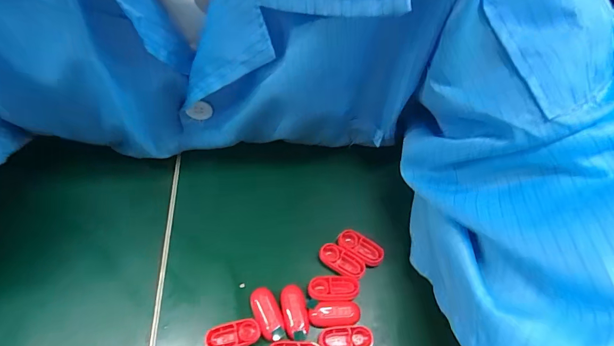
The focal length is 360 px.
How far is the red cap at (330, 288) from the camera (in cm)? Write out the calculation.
Edge pixels: (307, 288), (359, 288)
Physical size ≈ 3.6 cm
Apparent size = 359 - 307 = 52 px
Depth = focal length × physical size / apparent size = 360 × 3.6 / 52 = 24.9 cm
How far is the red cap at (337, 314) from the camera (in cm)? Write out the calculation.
Edge pixels: (308, 316), (360, 311)
Physical size ≈ 3.5 cm
Apparent size = √((360 - 308)² + (316 - 311)²) = 52 px
Depth = focal length × physical size / apparent size = 360 × 3.5 / 52 = 24.2 cm
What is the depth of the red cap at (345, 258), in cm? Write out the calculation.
Edge pixels: (319, 249), (364, 274)
Physical size ≈ 3.7 cm
Apparent size = √((364 - 319)² + (274 - 249)²) = 51 px
Depth = focal length × physical size / apparent size = 360 × 3.7 / 51 = 26.1 cm
